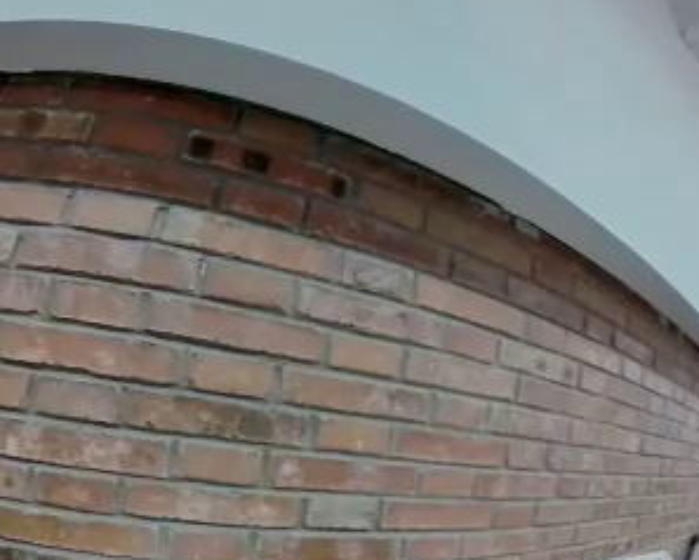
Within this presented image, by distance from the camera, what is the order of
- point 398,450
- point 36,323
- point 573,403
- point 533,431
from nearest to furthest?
point 36,323, point 398,450, point 533,431, point 573,403

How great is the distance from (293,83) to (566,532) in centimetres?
97.0

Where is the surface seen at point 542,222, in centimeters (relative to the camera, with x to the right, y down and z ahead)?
(33.0, -11.4, 60.3)

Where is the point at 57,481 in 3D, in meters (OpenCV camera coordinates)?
(-0.372, 0.222, 0.315)

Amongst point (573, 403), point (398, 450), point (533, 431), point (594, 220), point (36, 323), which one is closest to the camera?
point (36, 323)

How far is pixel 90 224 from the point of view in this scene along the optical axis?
0.41m

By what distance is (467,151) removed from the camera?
493mm

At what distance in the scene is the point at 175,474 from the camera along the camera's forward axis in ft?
1.21

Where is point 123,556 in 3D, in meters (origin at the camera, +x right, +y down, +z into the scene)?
(-0.302, 0.335, 0.314)

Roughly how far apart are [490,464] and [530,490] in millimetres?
138

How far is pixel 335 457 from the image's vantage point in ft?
1.47

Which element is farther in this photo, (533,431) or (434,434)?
(533,431)

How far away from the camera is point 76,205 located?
0.41 m

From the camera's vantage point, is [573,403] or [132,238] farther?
[573,403]

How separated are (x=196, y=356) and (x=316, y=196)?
0.907 feet

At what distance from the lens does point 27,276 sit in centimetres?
36.8

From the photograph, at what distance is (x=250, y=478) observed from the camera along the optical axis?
1.313 ft

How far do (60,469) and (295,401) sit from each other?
324 mm

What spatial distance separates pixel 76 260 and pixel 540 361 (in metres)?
0.77

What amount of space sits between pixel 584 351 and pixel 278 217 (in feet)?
2.20

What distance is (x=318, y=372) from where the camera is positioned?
469mm

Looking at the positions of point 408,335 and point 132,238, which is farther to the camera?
point 408,335

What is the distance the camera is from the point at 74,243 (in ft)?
1.31
